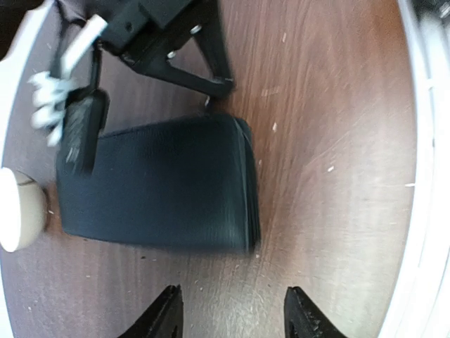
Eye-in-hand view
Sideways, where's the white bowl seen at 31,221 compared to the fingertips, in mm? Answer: 259mm to the left
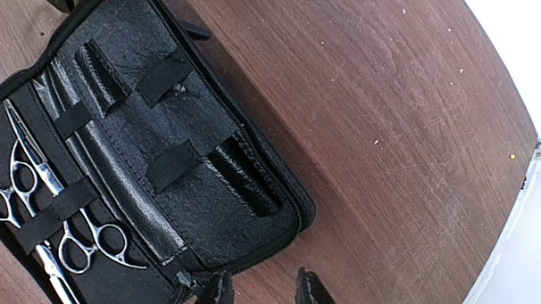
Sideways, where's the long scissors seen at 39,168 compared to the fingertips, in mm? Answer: 163mm to the left
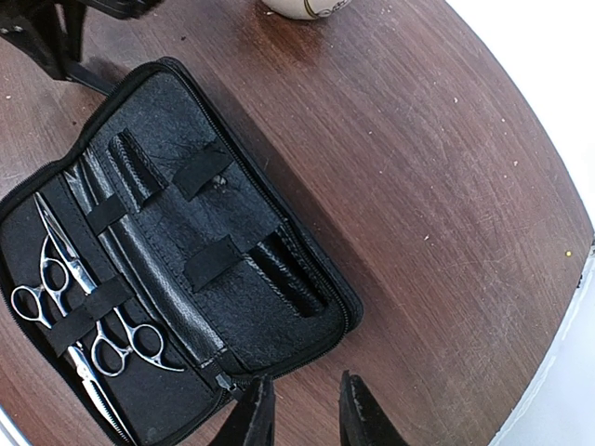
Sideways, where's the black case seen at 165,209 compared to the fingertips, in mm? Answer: 89mm to the left
